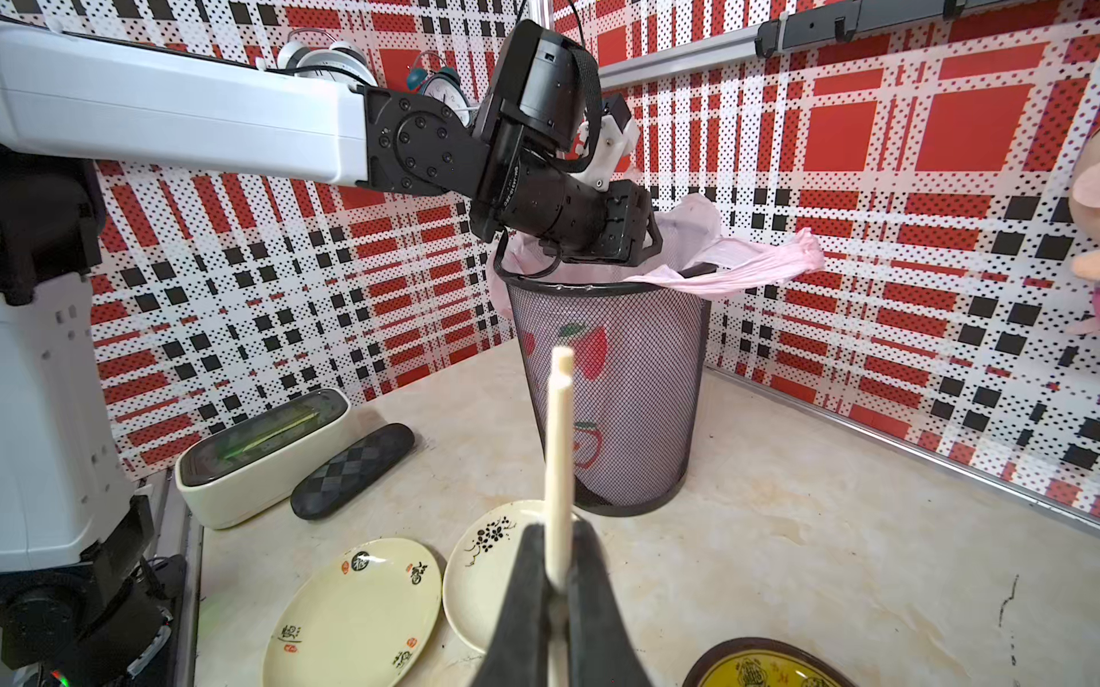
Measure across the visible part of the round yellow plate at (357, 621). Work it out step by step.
Actual size ≈ 15.0 cm
Edge pixels: (283, 612), (437, 612)
Size in the image = 437 − 283 = 154 px
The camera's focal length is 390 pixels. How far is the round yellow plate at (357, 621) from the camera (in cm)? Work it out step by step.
Distance from the camera = focal length × actual size / size in the image = 390 × 15.0 / 154 = 38.0 cm
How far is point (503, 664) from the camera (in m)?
0.060
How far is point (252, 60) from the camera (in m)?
0.518
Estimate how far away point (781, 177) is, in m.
0.530
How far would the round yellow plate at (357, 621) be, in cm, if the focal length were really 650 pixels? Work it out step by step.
Distance from the camera = focal length × actual size / size in the image = 650 × 15.0 / 154 = 63.3 cm
